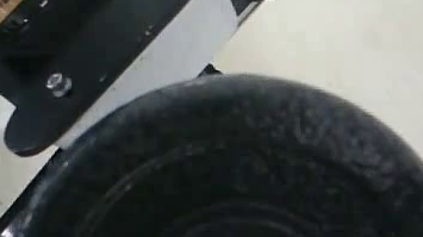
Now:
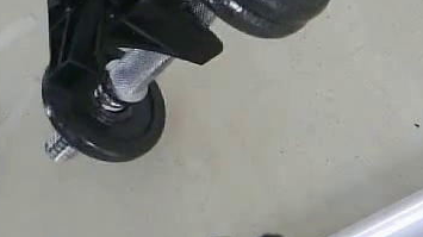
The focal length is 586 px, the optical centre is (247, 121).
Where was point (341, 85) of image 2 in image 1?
hidden
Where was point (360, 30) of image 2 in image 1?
hidden
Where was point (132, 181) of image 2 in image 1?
out of view
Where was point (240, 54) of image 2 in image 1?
hidden
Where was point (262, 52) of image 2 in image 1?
hidden
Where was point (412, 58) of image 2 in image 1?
out of view
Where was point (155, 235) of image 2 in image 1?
out of view
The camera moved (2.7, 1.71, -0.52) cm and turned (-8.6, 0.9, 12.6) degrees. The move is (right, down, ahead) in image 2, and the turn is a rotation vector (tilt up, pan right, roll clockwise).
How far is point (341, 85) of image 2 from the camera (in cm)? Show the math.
Same point in image 1: hidden, so can't triangulate
Depth by eye ≈ 42.5 cm
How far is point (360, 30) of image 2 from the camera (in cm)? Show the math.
Same point in image 1: hidden, so can't triangulate
Depth by eye ≈ 44.1 cm
